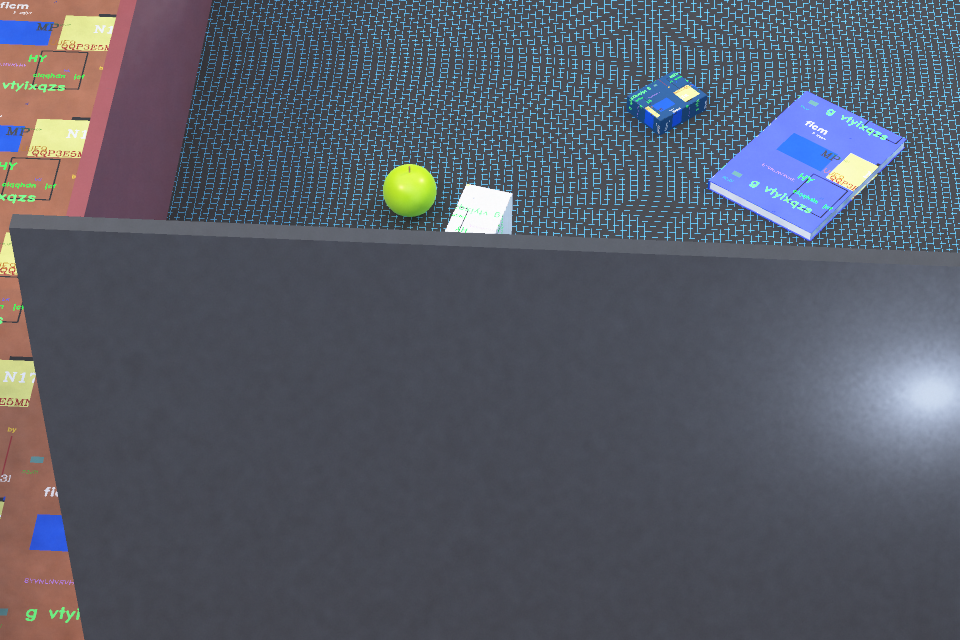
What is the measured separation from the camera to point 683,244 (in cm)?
235.7

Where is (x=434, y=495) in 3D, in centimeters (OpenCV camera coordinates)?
(-5.0, 19.3, 262.6)

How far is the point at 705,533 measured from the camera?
2648 mm

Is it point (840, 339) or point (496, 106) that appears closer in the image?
point (840, 339)

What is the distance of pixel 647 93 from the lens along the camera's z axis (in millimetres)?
3341

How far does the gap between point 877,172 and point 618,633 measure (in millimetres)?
836

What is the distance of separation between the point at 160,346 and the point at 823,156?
3.788 feet

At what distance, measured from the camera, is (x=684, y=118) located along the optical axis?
3.337 m

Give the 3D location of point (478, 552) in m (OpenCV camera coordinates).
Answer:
(-0.002, 0.262, 2.693)

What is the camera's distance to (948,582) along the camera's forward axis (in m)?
2.688

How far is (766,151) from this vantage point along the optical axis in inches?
129.01

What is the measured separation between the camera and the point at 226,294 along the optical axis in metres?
2.418

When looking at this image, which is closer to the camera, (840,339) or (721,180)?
(840,339)

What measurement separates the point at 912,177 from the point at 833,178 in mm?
115

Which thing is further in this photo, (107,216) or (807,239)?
(807,239)

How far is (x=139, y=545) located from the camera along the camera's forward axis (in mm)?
2715

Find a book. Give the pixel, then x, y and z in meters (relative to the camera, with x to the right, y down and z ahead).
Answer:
(807, 165), at (0.446, -0.210, 3.257)

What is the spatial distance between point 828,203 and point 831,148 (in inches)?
4.41
